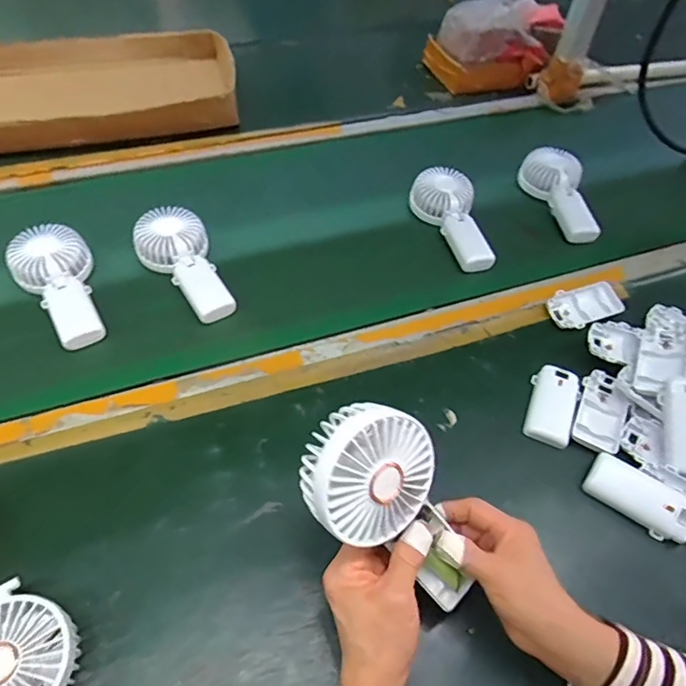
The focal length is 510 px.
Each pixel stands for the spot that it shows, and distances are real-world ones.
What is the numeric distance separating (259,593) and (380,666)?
0.14 metres

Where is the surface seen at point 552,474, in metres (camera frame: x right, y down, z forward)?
(0.209, 0.131, 0.508)

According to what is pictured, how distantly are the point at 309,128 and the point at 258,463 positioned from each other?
0.64m

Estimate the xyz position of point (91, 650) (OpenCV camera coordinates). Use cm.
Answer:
(-19.0, 23.2, 38.5)

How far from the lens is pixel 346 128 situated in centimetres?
93.1

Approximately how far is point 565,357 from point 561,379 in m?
0.04

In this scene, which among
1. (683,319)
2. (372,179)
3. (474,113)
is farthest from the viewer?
(474,113)

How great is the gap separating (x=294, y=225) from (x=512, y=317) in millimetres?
415

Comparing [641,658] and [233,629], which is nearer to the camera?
[641,658]

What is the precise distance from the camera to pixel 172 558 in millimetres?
432

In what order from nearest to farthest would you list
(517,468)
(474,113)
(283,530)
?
(283,530), (517,468), (474,113)

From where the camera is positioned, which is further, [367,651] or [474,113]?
[474,113]

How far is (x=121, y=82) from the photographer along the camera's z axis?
42.76 inches

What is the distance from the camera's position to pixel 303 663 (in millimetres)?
391

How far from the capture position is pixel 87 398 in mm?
536

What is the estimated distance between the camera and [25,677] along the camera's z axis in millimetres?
344

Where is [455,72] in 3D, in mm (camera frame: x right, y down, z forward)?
(231, -553, 1045)

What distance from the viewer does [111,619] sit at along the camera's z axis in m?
0.40

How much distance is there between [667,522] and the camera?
1.527 feet

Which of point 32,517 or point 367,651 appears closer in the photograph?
point 367,651

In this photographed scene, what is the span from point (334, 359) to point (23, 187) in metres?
0.57

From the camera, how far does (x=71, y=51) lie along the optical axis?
3.336 feet

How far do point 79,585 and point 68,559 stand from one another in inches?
0.95
